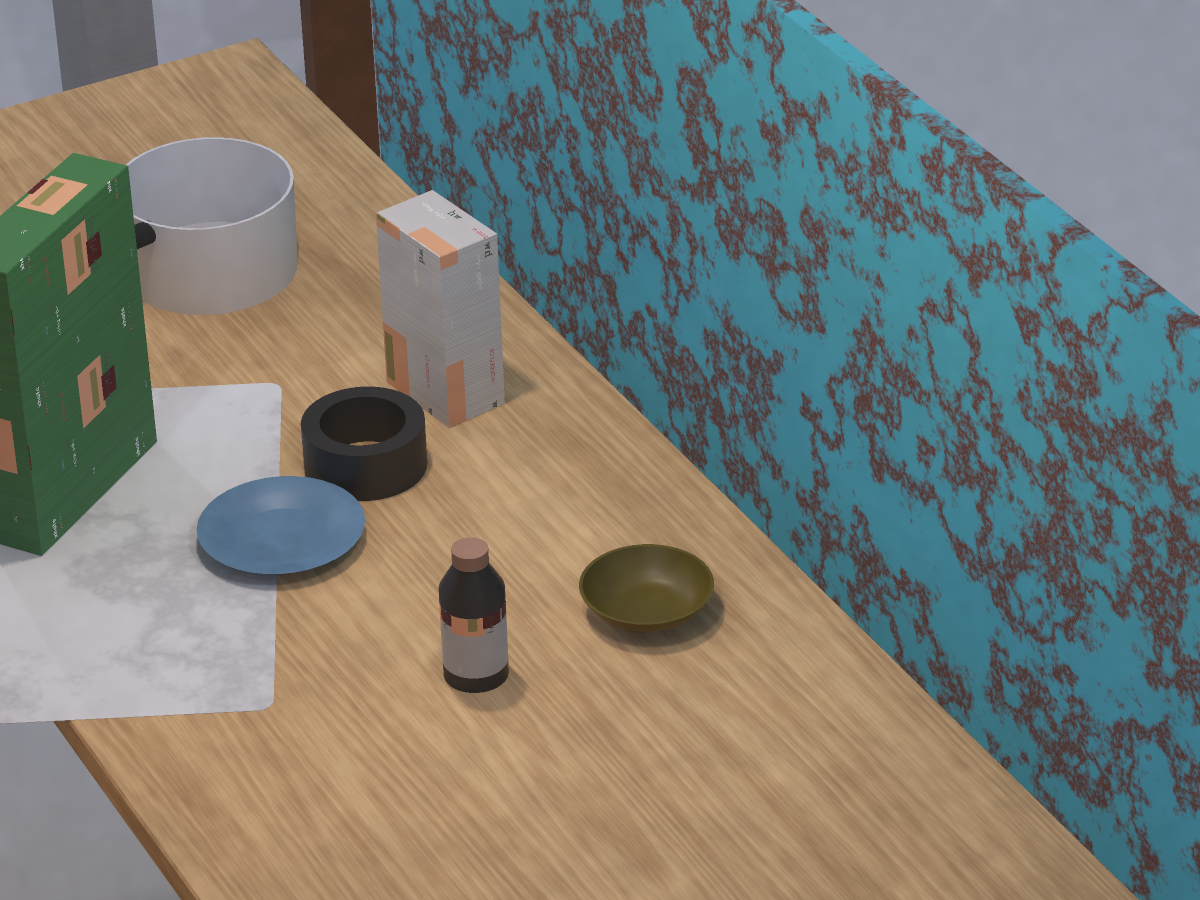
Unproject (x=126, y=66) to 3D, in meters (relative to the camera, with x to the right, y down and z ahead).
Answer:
(-0.593, -0.480, 5.029)

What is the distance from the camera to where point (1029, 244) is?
10.451 feet

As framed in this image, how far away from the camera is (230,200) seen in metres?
3.88

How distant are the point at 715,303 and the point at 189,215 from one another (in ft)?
1.75

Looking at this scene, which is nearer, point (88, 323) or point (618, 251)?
point (88, 323)

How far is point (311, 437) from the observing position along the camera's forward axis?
11.503ft

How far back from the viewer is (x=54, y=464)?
3433mm

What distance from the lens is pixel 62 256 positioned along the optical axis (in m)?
3.36

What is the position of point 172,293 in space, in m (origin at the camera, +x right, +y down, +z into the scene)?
(-0.400, -0.146, 3.756)

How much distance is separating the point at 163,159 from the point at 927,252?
2.826 feet

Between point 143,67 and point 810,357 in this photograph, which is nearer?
point 810,357

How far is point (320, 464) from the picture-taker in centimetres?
350.3

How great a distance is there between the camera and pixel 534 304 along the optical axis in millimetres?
4119

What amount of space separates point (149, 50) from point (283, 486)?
1.64m

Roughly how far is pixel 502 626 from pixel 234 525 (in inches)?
12.88

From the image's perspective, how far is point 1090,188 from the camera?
17.471 ft

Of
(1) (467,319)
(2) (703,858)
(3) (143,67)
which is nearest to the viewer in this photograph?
(2) (703,858)
